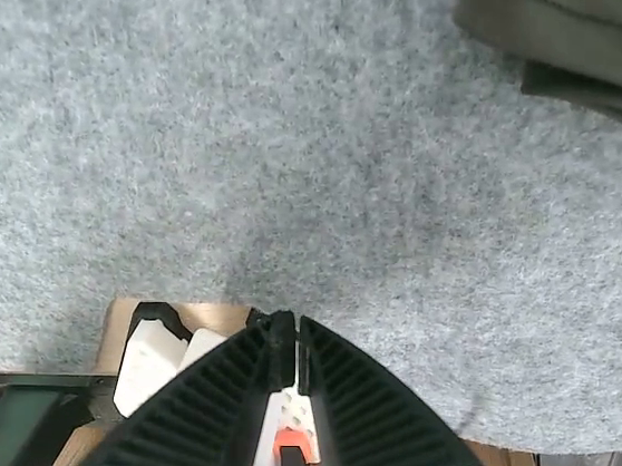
camera depth of the folded olive shirt at <588, 34>: 11 cm
camera depth of the spot at <339, 105>: 16 cm
camera depth of the spot at <20, 452>: 24 cm
camera depth of the spot at <341, 214>: 19 cm
camera depth of the spot at <618, 333>: 20 cm
camera depth of the spot at <166, 75>: 17 cm
camera depth of the spot at <340, 193>: 18 cm
the spot at <358, 148>–the folded olive shirt at <588, 34> distance: 8 cm
